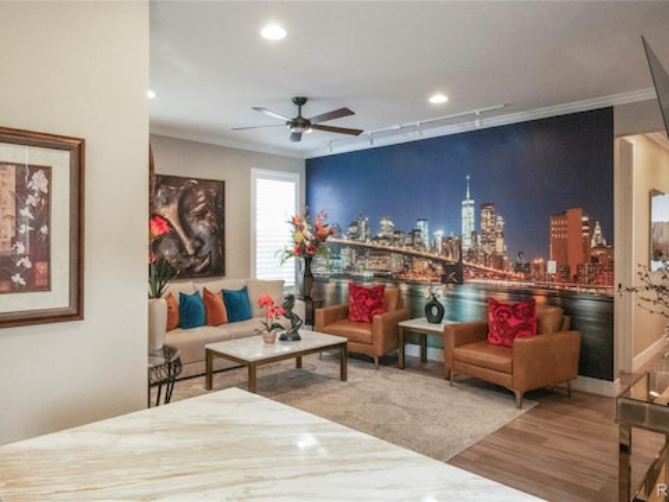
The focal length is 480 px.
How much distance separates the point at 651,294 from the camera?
599 centimetres

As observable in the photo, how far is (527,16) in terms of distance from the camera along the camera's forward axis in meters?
2.88

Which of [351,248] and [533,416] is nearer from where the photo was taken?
[533,416]

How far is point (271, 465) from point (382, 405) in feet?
10.7

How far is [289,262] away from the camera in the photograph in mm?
7180

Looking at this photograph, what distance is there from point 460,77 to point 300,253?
9.95ft

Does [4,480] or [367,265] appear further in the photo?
[367,265]

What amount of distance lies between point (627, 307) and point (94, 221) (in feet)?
16.4

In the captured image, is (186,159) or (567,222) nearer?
(567,222)

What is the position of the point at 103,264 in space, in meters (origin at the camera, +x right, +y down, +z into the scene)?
(-0.98, 0.06, 1.98)

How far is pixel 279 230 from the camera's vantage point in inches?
275

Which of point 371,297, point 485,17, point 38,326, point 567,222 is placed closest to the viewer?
point 38,326

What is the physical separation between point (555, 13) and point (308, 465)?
290 cm

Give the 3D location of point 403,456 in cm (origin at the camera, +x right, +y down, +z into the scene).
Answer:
(16, 49, 116)

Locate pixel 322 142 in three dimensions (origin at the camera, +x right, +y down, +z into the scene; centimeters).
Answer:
(-17, -149, 661)

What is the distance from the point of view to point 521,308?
471 cm

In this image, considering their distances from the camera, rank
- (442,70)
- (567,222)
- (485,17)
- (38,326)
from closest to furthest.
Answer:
1. (38,326)
2. (485,17)
3. (442,70)
4. (567,222)

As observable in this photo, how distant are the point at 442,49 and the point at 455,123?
2.23 meters

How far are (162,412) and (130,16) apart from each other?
5.55ft

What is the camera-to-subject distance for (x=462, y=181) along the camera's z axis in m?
5.66

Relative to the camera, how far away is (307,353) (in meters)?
4.51

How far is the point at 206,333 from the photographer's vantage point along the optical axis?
497cm

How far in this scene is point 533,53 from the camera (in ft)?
11.4
